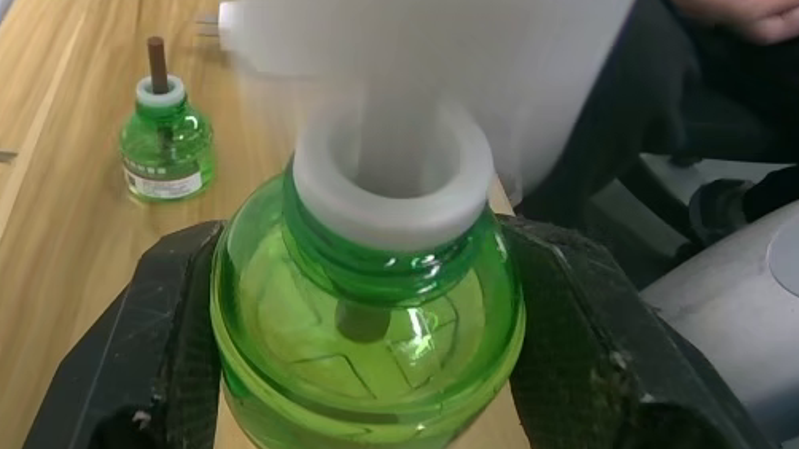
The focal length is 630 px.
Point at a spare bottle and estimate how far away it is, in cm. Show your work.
Pixel: (164, 142)
Edges: (126, 123), (202, 114)
Apparent span = √((202 - 126)² + (123 - 114)²) = 77 px
Real span ≈ 3.4 cm
Distance = focal length × real span / apparent span = 630 × 3.4 / 77 = 27.8 cm
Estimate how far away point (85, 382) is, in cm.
6.3
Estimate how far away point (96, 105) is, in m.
0.342
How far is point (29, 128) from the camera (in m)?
0.326
